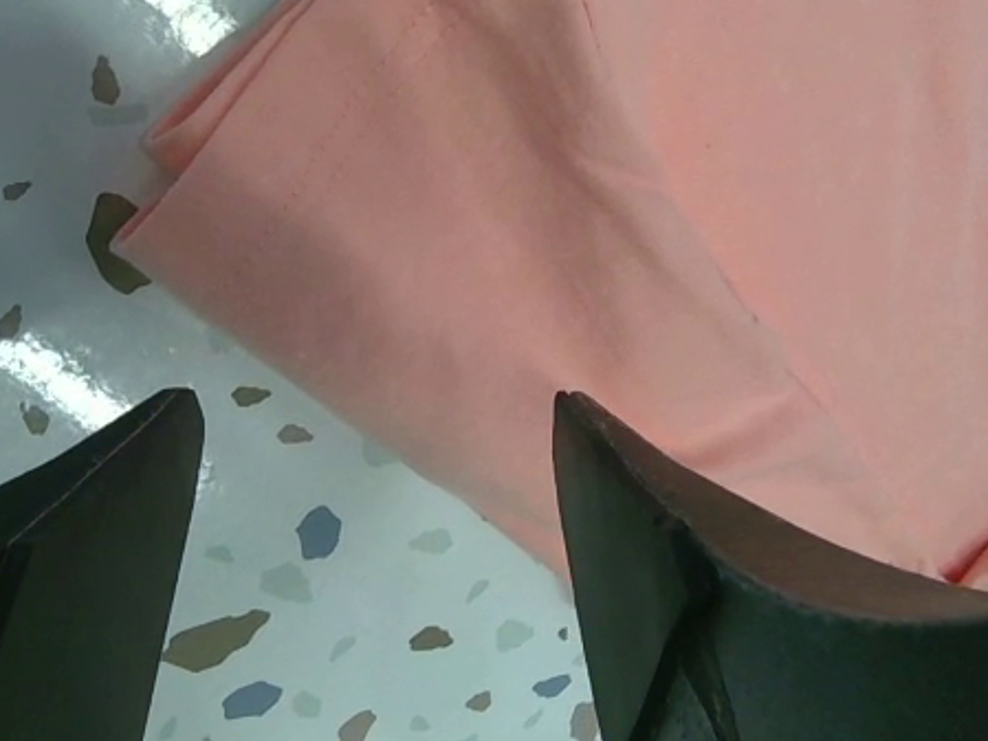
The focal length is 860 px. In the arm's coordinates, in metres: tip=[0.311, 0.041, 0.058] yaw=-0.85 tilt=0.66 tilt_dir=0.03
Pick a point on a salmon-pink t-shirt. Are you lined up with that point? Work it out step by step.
Salmon-pink t-shirt: at (687, 108)
Where the gripper would land, going straight down: (289, 313)
Offset right in the image ~ 0.112 m
Offset up in the image ~ 0.036 m
Image right, in the arm's axes = (cos(yaw), sin(yaw)) = (cos(-0.85), sin(-0.85)) = (0.660, -0.751)
Image up, in the arm's axes = (-sin(yaw), cos(yaw)) = (0.751, 0.660)
Move = offset right * image right + offset up * image up = 0.112 * (0.660, -0.751) + 0.036 * (0.751, 0.660) = (0.101, -0.060) m
Goal = tip + move = (0.311, 0.041) + (0.101, -0.060) = (0.412, -0.019) m
Length of the move = sqrt(0.101**2 + (-0.060)**2) = 0.117 m
Lined up (within 0.02 m)? 0.117 >= 0.02, so no
